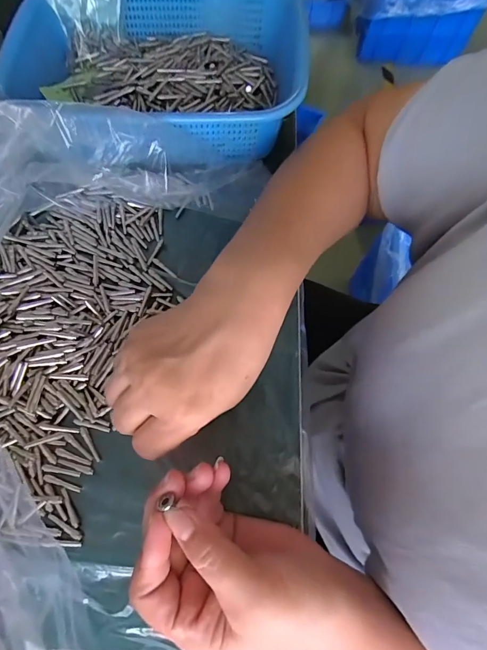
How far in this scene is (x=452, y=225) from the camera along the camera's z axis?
0.282 meters

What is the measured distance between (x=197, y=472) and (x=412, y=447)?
0.125m

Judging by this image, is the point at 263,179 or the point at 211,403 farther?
the point at 263,179

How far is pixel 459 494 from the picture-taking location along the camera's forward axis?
0.648 ft

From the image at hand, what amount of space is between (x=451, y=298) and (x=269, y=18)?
40.1cm

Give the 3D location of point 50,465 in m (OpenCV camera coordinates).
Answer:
(-0.145, 0.105, 0.267)

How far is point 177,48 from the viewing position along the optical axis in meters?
0.437

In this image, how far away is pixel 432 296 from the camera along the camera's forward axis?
0.247 m

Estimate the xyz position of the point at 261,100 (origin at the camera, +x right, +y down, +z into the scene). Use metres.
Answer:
(0.017, -0.240, 0.417)

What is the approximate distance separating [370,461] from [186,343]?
0.156m

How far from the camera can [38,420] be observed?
276 mm

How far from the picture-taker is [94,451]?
27.6cm

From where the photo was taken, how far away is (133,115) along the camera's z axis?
31.1cm

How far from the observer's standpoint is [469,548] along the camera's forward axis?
0.616 ft

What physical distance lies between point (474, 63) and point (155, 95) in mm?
293

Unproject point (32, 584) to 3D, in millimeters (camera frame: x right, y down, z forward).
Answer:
(-139, 171, 232)

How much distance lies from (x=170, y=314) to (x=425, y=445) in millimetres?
167

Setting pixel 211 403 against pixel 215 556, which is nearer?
pixel 215 556

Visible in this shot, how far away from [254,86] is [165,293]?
10.05 inches

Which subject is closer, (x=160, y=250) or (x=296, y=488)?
(x=296, y=488)

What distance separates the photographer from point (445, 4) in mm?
1488

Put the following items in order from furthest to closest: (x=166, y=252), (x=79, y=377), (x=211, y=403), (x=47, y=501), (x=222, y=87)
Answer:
(x=222, y=87) > (x=166, y=252) > (x=79, y=377) > (x=47, y=501) > (x=211, y=403)

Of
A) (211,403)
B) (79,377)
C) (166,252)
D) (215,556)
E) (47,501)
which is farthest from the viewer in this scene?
(166,252)
